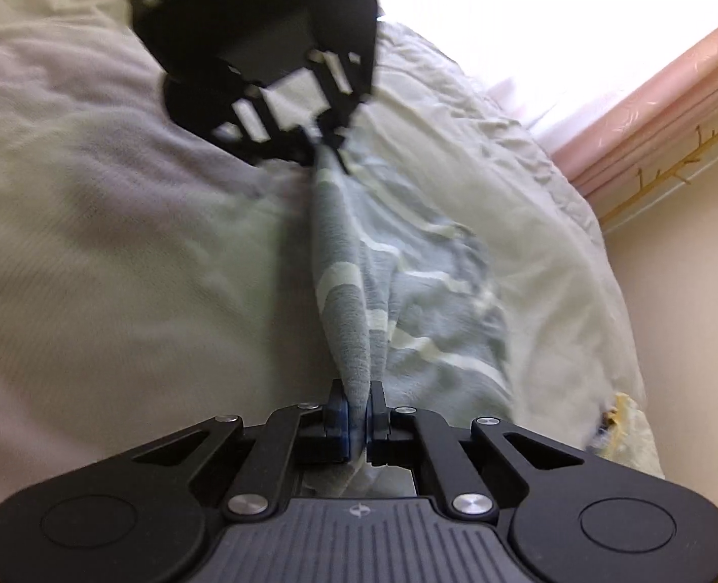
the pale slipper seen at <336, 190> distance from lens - not visible
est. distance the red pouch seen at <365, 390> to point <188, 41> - no red pouch visible
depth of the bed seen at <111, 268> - 15.4 centimeters
